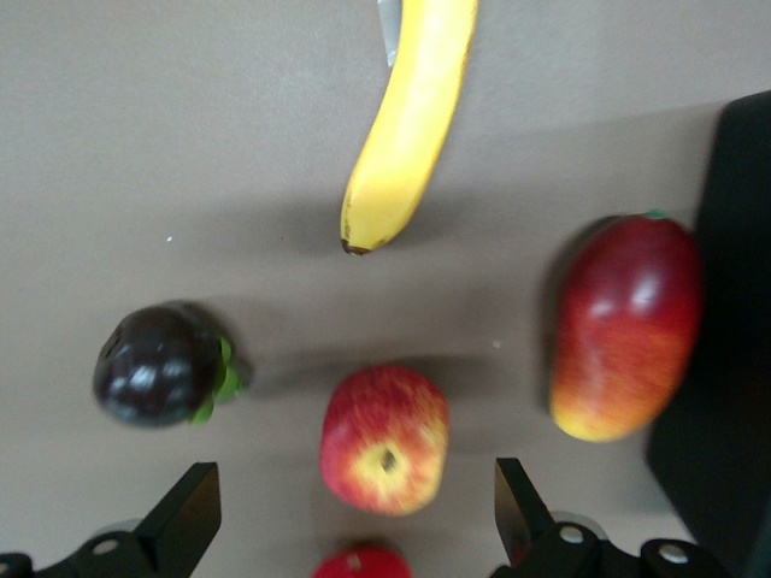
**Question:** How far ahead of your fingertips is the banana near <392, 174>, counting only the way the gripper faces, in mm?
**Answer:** Close to 52 millimeters.

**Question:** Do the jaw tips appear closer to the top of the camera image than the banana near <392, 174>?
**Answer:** No.

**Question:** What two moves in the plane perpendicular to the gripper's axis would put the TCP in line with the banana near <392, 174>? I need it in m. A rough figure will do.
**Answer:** Move 0.01 meters to the right and 0.11 meters up.

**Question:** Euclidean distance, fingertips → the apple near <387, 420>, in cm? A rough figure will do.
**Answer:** About 6 centimeters straight-line.

